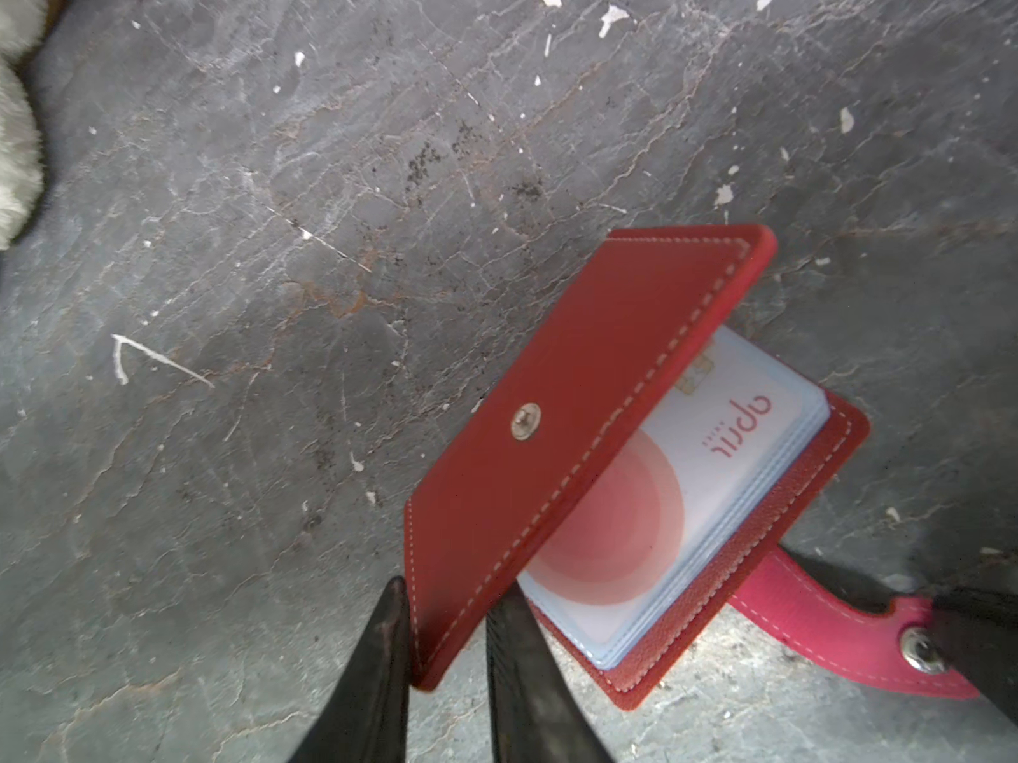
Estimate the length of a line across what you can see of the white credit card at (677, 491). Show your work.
Physical size ≈ 9.7 cm
Endpoints: (563, 633), (781, 364)
Size in pixels = √((781 − 563)² + (633 − 364)²) = 346 px
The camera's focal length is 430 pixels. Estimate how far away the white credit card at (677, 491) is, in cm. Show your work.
Distance from the camera = focal length × physical size / size in pixels = 430 × 9.7 / 346 = 12.1 cm
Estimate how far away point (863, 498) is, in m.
0.119
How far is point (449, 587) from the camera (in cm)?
8.9
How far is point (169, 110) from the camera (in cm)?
21.7
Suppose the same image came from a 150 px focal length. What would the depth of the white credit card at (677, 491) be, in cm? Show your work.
Distance from the camera = focal length × physical size / size in pixels = 150 × 9.7 / 346 = 4.2 cm
